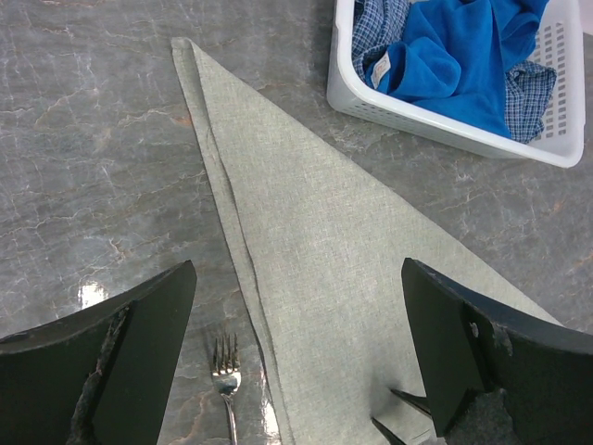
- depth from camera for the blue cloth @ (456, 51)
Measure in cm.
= 42.2
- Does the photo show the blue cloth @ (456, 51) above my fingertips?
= yes
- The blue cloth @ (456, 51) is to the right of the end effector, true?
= yes
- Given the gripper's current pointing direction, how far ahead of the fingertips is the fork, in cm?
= 4.0
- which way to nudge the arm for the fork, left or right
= left
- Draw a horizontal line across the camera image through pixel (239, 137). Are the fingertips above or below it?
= below
